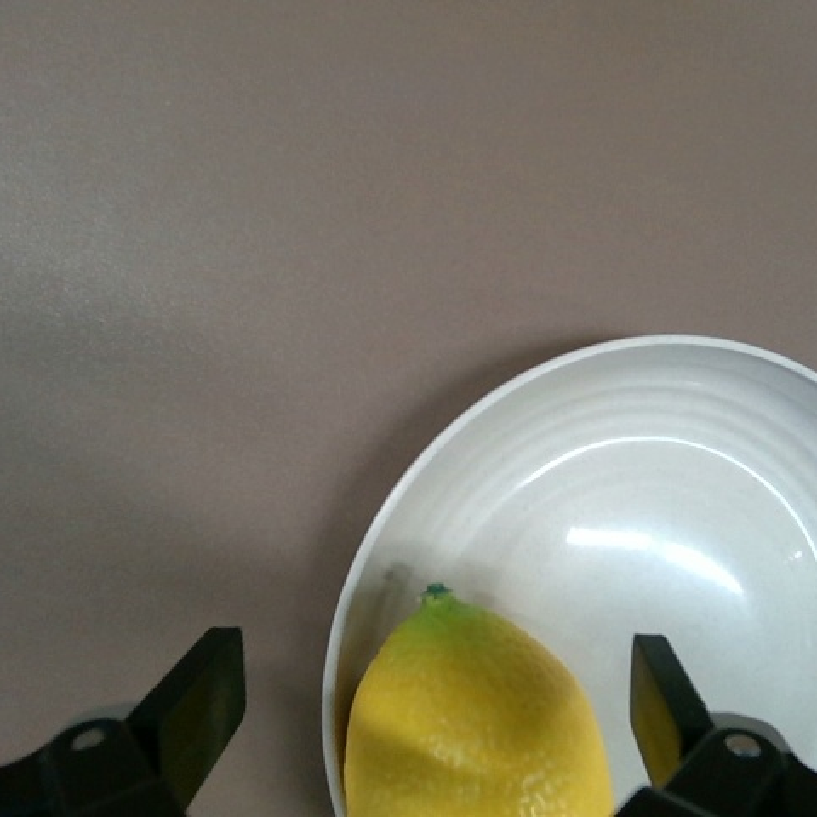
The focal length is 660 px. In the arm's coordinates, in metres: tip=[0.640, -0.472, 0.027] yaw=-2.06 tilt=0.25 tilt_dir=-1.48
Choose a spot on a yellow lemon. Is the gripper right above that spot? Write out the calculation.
Yellow lemon: pixel (475, 725)
Spot straight below the gripper: (438, 665)
Gap right in the image ~ 0.004 m
Gap up in the image ~ -0.003 m
Image right, in the arm's axes = (cos(yaw), sin(yaw)) = (cos(-2.06), sin(-2.06)) = (-0.470, -0.883)
Image up, in the arm's axes = (-sin(yaw), cos(yaw)) = (0.883, -0.470)
Move = gap right * image right + gap up * image up = 0.004 * (-0.470, -0.883) + (-0.003) * (0.883, -0.470) = (-0.005, -0.002) m
Target = tip + move = (0.640, -0.472) + (-0.005, -0.002) = (0.635, -0.474) m
Length of the move = sqrt((-0.005)**2 + (-0.002)**2) = 0.005 m
Lined up (within 0.02 m)? 0.005 < 0.02, so yes
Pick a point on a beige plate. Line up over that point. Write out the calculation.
Beige plate: pixel (731, 511)
Spot straight below the gripper: (438, 665)
Gap right in the image ~ 0.094 m
Gap up in the image ~ 0.033 m
Image right, in the arm's axes = (cos(yaw), sin(yaw)) = (cos(-2.06), sin(-2.06)) = (-0.470, -0.883)
Image up, in the arm's axes = (-sin(yaw), cos(yaw)) = (0.883, -0.470)
Move = gap right * image right + gap up * image up = 0.094 * (-0.470, -0.883) + 0.033 * (0.883, -0.470) = (-0.015, -0.099) m
Target = tip + move = (0.640, -0.472) + (-0.015, -0.099) = (0.625, -0.571) m
Length of the move = sqrt((-0.015)**2 + (-0.099)**2) = 0.100 m
Lined up before the move (within 0.02 m)? 0.100 >= 0.02, so no
